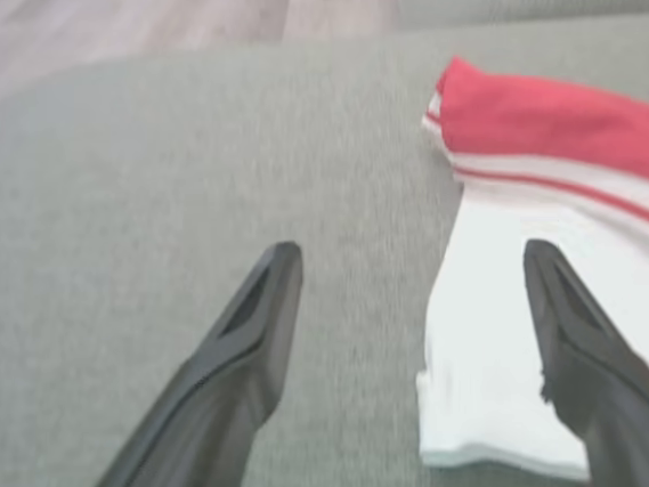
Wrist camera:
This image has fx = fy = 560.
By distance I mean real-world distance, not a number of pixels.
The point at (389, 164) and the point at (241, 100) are 11 centimeters apart.
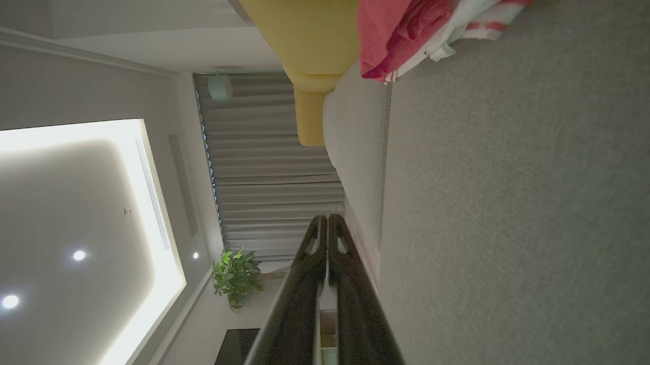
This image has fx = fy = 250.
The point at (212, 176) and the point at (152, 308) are 192 centimeters apart.
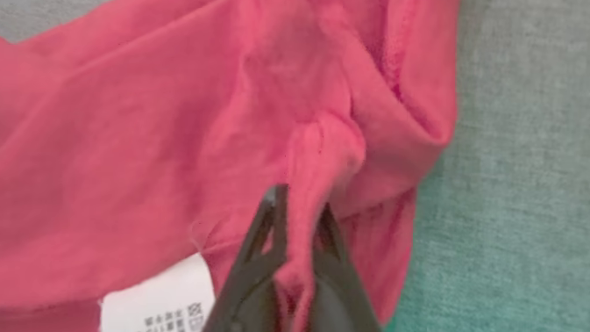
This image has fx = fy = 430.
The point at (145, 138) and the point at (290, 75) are 4 centimeters apart.
